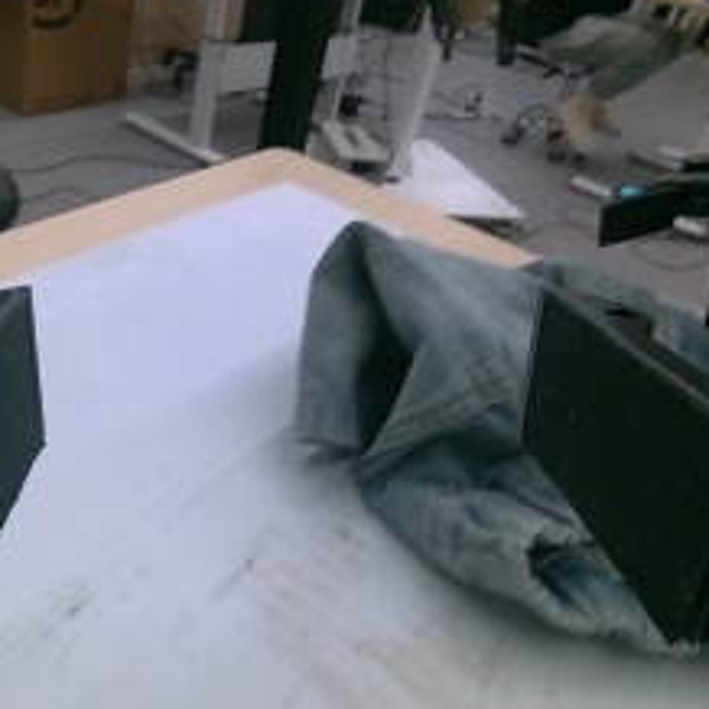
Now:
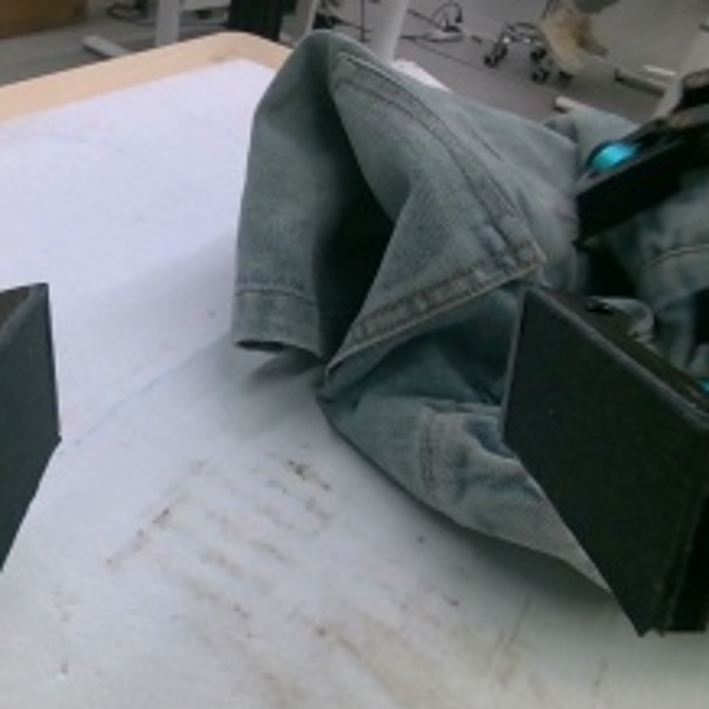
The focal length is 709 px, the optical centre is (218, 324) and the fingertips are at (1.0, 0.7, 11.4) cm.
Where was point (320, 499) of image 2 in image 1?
[357, 555]
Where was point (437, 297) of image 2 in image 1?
[441, 415]
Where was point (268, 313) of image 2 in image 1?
[320, 420]
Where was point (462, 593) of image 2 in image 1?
[457, 625]
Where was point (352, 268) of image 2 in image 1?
[381, 385]
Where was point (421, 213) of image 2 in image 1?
[429, 356]
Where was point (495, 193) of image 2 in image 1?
[482, 343]
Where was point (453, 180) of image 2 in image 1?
[451, 334]
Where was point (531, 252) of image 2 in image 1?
[506, 384]
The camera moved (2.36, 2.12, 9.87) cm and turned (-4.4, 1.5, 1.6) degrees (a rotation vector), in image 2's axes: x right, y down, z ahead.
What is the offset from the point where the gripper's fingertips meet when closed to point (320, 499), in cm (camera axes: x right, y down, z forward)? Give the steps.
Same point in image 1: (357, 555)
Lens distortion: small
Corrected for the turn = (357, 555) rotated by (4.4, -1.5, -1.6) degrees = (341, 492)
Disparity in x = 341 - 320 = 21 px
Pixels from centre = 341 - 218 = 123 px
Depth = (focal length * move right - pixels from centre * move ahead) / disparity = (709 * 2.36 - 123 * 9.87) / 21 = (1673.24 - 1214.01) / 21 = 459.23 / 21 = 21.9 cm
Right of the camera = (x - centre x) * depth / focal length = (320 - 218) * 21.9 / 709 = 3.2 cm
Down from the camera = (y - centre y) * depth / focal length = (499 - 324) * 21.9 / 709 = 5.4 cm
Offset = (right, down, depth) - fingertips = (3.2, 5.4, 21.9) - (1.0, 0.7, 11.4) = (2.2, 4.7, 10.5) cm
Between the fingers? no
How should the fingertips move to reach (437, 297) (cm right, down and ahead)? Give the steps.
Same point in image 1: (441, 415)
Lens distortion: small
Corrected for the turn = (441, 415) rotated by (4.4, -1.5, -1.6) degrees = (421, 354)
Disparity in y = 354 - 297 = 57 px
Pixels from centre = 354 - 324 = 30 px
Depth = (focal length * move down - pixels from centre * move ahead) / disparity = (709 * 2.12 - 30 * 9.87) / 57 = (1503.08 - 296.1) / 57 = 1206.98 / 57 = 21.2 cm
Right of the camera = (x - centre x) * depth / focal length = (437 - 218) * 21.2 / 709 = 6.5 cm
Down from the camera = (y - centre y) * depth / focal length = (297 - 324) * 21.2 / 709 = -0.8 cm
Offset = (right, down, depth) - fingertips = (6.5, -0.8, 21.2) - (1.0, 0.7, 11.4) = (5.5, -1.5, 9.8) cm
Between the fingers? no
